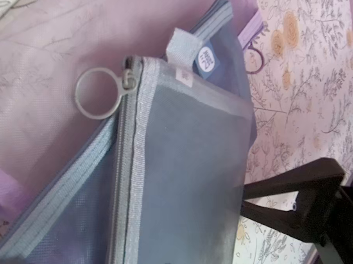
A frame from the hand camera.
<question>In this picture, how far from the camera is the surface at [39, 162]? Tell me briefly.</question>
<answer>Somewhere near 11.4 centimeters.</answer>
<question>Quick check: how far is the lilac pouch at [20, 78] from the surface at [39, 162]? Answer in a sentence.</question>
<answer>The distance is about 3.9 centimeters.</answer>
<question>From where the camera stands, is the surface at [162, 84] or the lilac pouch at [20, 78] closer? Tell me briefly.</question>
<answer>Closer: the lilac pouch at [20, 78]</answer>
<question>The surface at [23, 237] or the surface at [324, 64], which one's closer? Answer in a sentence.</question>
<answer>The surface at [23, 237] is the nearer one.</answer>
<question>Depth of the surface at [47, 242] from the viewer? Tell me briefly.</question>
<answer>Maybe 11.6 centimeters.</answer>
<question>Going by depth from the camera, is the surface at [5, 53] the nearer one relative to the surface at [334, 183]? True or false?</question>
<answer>True</answer>
